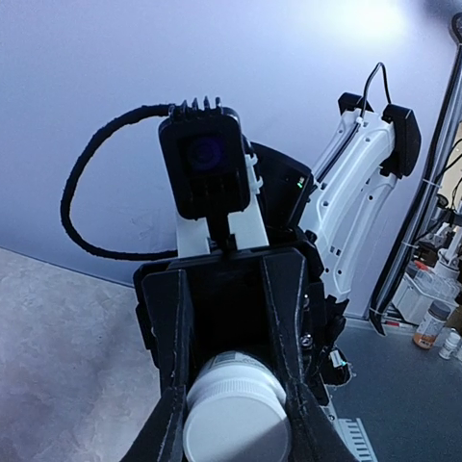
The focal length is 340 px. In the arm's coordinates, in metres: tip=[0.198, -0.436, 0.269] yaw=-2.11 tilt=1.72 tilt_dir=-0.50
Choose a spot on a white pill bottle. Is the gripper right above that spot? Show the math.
White pill bottle: pixel (235, 419)
Spot straight below the gripper: (235, 399)
Offset right in the picture: about -0.003 m
Offset up in the picture: about -0.020 m
Picture right, in the arm's axes = (cos(yaw), sin(yaw)) = (cos(-2.11), sin(-2.11)) = (-0.513, -0.858)
Picture up, in the arm's axes = (-sin(yaw), cos(yaw)) = (0.858, -0.513)
Move = offset right * picture right + offset up * picture up = -0.003 * (-0.513, -0.858) + (-0.020) * (0.858, -0.513) = (-0.016, 0.013) m
Target = tip + move = (0.198, -0.436) + (-0.016, 0.013) = (0.182, -0.423) m
Distance to move = sqrt((-0.016)^2 + 0.013^2) = 0.021 m
Lined up (within 0.02 m)? 0.021 >= 0.02, so no
